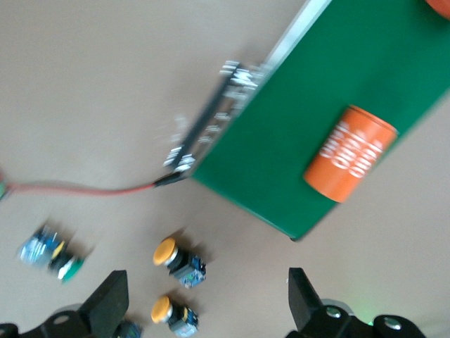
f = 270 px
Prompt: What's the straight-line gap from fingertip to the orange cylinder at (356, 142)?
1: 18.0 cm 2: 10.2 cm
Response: 1: 18.0 cm

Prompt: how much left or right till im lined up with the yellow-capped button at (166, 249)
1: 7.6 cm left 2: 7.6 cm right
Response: 1: 7.6 cm left

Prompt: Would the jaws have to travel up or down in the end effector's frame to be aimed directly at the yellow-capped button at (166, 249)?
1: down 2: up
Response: 1: down

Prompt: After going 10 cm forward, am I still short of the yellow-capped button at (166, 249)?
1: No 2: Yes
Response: 2: Yes

